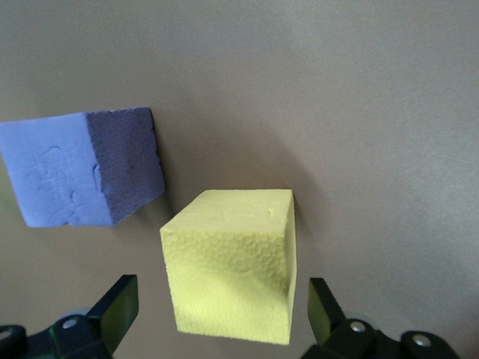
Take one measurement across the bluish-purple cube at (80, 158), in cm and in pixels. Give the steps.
Physical span ≈ 5.6 cm
Edges: (75, 114), (89, 225)
Apparent span = √((89 - 75)² + (225 - 114)²) = 112 px
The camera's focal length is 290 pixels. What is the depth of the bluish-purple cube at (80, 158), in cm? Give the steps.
Distance = focal length × physical span / apparent span = 290 × 5.6 / 112 = 14.5 cm
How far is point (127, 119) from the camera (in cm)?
16.3
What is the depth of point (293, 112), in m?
0.166
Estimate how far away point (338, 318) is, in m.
0.114
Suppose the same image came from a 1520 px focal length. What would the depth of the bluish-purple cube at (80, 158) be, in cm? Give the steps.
Distance = focal length × physical span / apparent span = 1520 × 5.6 / 112 = 76.0 cm
